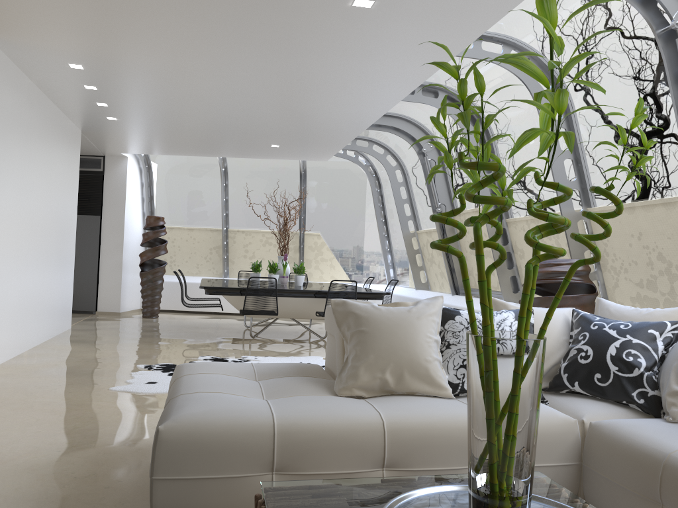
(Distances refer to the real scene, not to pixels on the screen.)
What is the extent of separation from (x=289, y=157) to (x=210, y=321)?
10.5ft

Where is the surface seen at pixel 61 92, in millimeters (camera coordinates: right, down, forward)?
(-3119, -1818, 6593)

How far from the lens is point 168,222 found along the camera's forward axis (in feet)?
39.1

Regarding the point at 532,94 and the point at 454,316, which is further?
the point at 532,94

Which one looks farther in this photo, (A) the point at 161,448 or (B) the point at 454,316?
(B) the point at 454,316

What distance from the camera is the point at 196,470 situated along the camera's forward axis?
2251mm

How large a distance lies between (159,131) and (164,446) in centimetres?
694

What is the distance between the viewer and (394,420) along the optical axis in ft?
8.13

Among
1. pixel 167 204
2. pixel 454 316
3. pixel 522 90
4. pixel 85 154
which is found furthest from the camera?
pixel 167 204

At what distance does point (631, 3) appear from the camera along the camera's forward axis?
3.93m

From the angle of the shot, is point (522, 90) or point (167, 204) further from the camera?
point (167, 204)

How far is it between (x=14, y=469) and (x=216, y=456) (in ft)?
4.53

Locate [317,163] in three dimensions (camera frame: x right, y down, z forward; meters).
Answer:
(-0.42, -1.76, 11.35)

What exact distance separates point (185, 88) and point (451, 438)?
5013mm

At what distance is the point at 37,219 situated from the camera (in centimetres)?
666

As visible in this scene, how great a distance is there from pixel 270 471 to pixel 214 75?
4399 millimetres

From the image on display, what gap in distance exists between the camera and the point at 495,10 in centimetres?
404

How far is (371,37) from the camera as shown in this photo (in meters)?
4.62

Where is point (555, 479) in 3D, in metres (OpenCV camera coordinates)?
(0.95, 1.00, 2.59)

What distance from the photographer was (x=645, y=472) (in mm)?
2247

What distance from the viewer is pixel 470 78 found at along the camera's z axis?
642 centimetres

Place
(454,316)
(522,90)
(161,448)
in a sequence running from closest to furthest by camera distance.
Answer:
1. (161,448)
2. (454,316)
3. (522,90)

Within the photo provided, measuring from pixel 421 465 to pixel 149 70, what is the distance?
472cm
